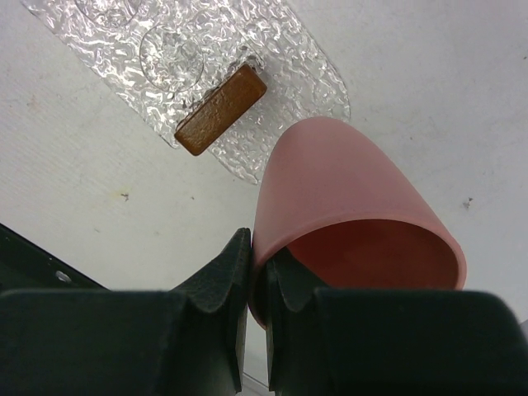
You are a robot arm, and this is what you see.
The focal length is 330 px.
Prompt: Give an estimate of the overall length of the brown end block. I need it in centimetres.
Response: 5.8 centimeters

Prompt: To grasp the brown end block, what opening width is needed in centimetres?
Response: 1.9 centimeters

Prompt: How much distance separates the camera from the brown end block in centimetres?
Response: 17.4 centimeters

